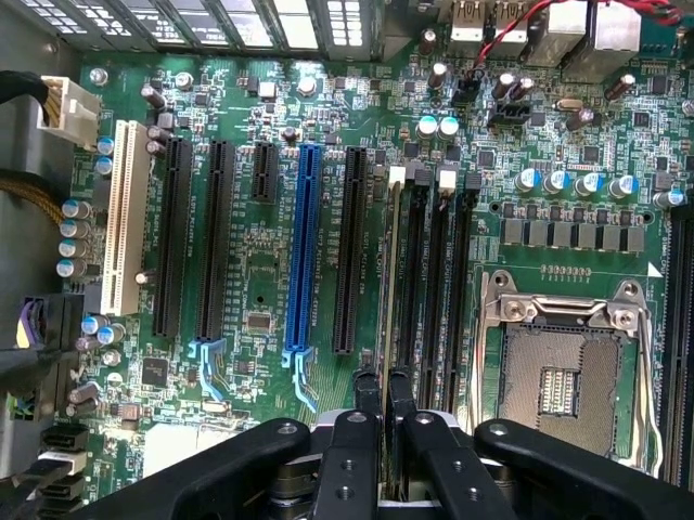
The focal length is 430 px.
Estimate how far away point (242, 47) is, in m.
0.192
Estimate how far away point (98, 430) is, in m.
0.199
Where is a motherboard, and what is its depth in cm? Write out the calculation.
Position in the image: (331, 219)
Endpoints: (66, 278), (671, 251)
Size in pixels = √((671 - 66)² + (278 - 251)²) = 606 px
Actual size ≈ 27.5 cm
Depth = focal length × actual size / size in pixels = 430 × 27.5 / 606 = 19.5 cm
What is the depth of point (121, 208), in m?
0.186
